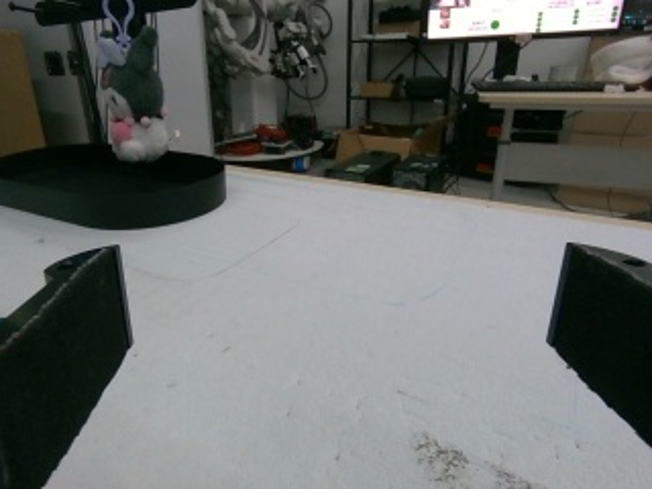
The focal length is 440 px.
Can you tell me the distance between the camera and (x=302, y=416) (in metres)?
0.18

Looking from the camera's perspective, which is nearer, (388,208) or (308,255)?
(308,255)

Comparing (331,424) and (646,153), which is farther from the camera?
(646,153)

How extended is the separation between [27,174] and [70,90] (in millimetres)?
1754

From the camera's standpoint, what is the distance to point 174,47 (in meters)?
2.09

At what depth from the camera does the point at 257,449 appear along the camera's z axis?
161mm

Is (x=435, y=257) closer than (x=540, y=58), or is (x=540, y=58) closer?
(x=435, y=257)

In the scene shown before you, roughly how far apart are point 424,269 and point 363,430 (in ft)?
0.47

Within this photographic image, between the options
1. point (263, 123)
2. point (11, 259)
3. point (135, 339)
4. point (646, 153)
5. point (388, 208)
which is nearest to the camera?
point (135, 339)

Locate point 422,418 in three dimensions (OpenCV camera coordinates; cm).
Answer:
(3.8, 6.8, 17.7)

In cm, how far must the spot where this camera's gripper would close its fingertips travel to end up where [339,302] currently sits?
14.7

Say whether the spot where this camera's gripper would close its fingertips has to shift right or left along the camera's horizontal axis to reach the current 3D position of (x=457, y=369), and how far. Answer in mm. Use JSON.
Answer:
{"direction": "right", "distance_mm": 59}

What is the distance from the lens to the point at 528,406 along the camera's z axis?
184mm

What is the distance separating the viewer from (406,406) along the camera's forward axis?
0.18 m

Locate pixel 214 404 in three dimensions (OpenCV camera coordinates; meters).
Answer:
(-0.046, 0.067, 0.182)

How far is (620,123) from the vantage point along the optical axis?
6.680 feet

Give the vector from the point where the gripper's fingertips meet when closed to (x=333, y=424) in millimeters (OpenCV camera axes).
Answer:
(3, 64, 60)

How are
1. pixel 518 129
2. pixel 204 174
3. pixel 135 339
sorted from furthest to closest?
pixel 518 129 → pixel 204 174 → pixel 135 339

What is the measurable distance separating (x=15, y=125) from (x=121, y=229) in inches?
68.63

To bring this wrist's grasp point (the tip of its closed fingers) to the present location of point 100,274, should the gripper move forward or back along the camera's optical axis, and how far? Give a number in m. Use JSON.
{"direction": "back", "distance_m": 0.030}

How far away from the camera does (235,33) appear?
267.5 cm

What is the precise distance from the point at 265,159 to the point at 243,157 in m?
0.15

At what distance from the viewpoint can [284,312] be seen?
0.25m

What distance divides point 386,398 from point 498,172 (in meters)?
1.73

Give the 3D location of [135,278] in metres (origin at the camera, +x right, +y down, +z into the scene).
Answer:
(-0.125, 0.022, 0.281)

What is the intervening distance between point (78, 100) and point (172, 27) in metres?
0.56

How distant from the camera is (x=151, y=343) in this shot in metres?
0.22
